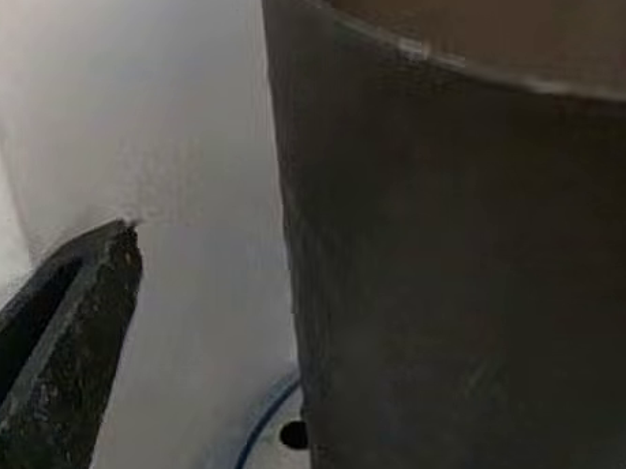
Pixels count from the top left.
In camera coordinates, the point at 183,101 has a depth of 7 inches.
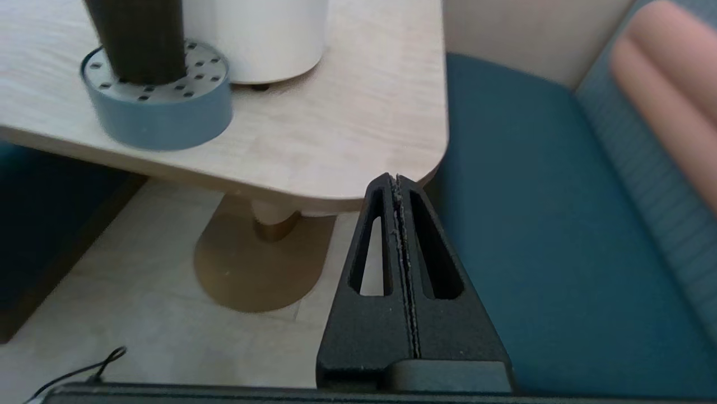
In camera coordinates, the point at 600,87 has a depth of 44 inches.
